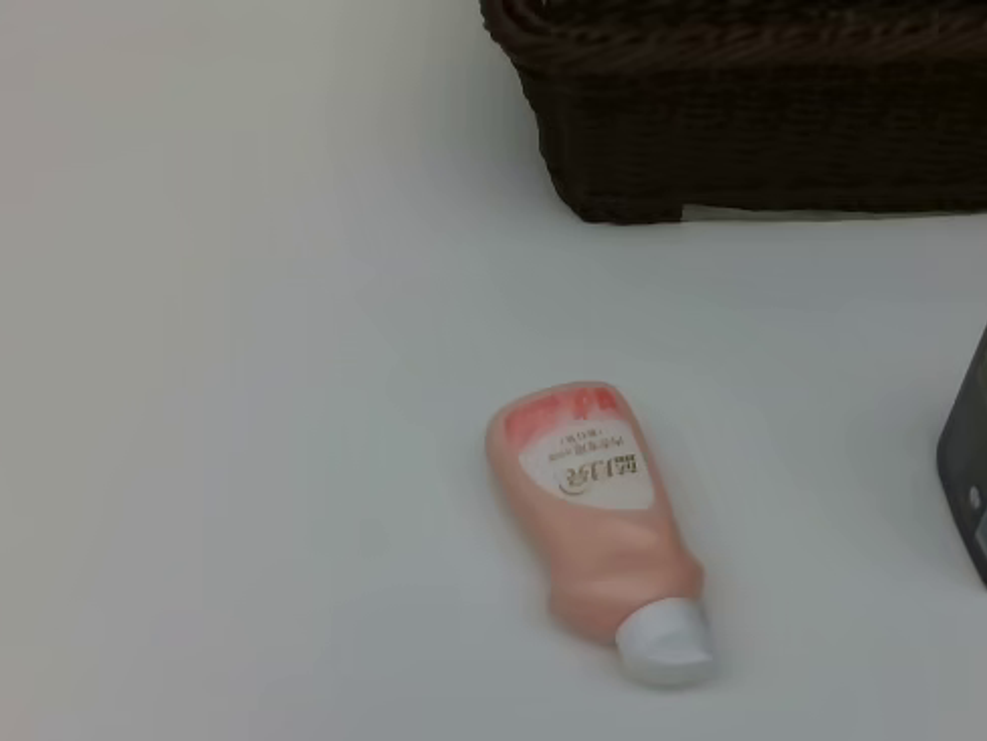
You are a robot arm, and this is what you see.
Measured across, the white label seen at x=588, y=463 comes to four centimetres.
A grasp on the white cap requires a jaw opening of about three centimetres.
